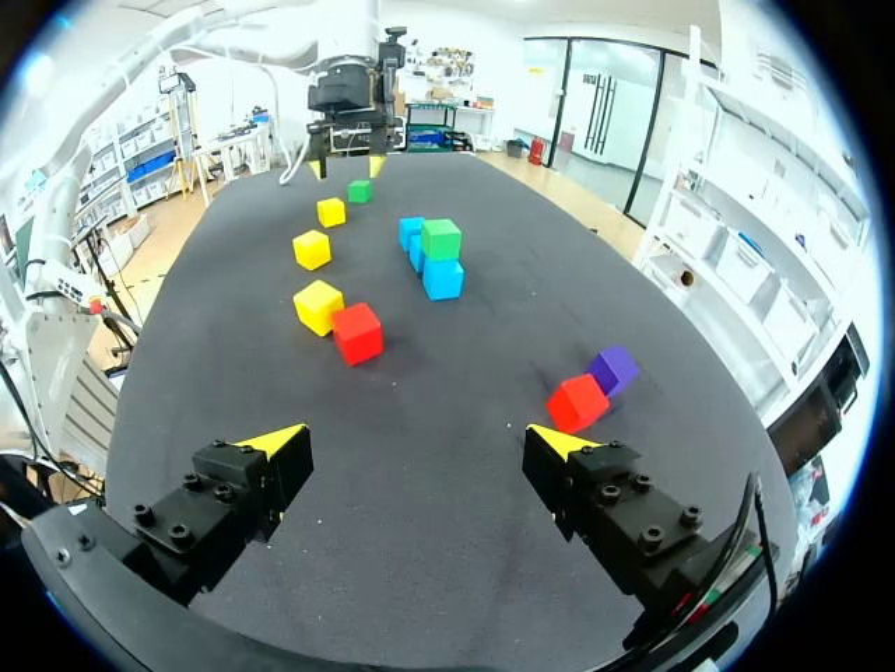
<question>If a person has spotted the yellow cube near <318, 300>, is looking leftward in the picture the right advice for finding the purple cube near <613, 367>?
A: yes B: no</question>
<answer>B</answer>
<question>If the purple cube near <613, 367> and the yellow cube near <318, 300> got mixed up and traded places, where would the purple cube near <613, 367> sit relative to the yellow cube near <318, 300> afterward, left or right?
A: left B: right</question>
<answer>A</answer>
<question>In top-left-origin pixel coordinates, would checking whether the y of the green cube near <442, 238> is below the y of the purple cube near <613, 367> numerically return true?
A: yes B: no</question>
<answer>A</answer>
